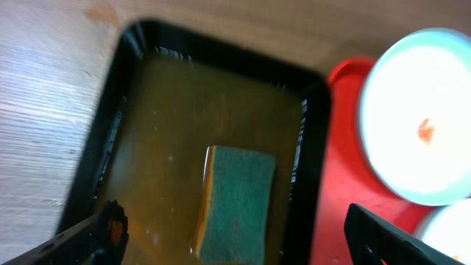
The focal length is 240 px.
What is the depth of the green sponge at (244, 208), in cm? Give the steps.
True span ≈ 5.3 cm
Edge pixels: (203, 203), (267, 211)
Apparent span = √((267 - 203)² + (211 - 203)²) = 64 px
Depth = focal length × true span / apparent span = 240 × 5.3 / 64 = 19.9 cm
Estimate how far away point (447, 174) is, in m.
0.27
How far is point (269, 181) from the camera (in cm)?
19.9
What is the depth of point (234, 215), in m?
0.19
